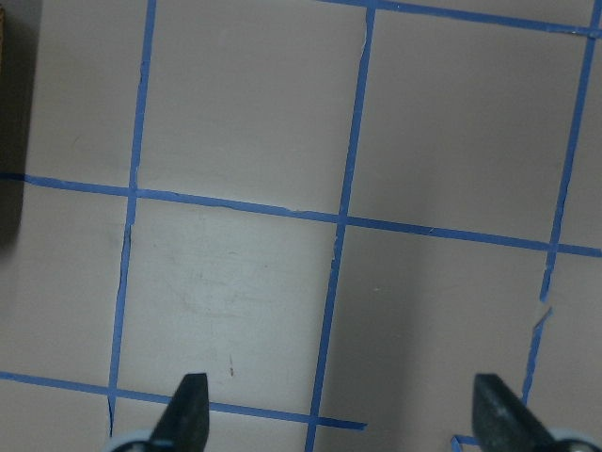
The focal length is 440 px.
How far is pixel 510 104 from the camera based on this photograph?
0.477 m

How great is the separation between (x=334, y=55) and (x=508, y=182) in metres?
0.239

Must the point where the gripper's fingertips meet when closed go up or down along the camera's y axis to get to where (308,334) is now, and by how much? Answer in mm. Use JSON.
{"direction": "down", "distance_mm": 68}

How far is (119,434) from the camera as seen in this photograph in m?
0.517

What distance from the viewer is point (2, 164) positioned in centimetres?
49.1

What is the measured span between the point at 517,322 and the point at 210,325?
354mm

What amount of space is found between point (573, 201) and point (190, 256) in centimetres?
43.6

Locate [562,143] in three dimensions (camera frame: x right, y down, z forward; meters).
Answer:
(0.285, -0.090, 0.480)

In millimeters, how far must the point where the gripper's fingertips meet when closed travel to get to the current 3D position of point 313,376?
366

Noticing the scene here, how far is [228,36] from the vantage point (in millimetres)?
476

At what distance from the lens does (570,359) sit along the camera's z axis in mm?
502

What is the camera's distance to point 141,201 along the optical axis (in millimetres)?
492

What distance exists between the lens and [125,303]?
0.503 metres

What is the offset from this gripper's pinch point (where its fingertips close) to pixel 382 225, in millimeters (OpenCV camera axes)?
(75, -58, 330)

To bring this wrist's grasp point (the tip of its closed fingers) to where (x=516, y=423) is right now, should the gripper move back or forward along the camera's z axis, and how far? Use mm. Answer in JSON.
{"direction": "back", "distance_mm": 45}

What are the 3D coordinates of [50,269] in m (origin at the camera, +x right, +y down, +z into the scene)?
(-0.294, 0.051, 0.500)

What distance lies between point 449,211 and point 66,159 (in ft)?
1.426

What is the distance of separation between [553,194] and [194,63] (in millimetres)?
425

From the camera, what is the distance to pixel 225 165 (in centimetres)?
48.8

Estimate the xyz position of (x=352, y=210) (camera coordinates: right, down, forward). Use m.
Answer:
(0.053, -0.017, 0.490)

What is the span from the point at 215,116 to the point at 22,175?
231 millimetres

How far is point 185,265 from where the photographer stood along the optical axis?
0.498m
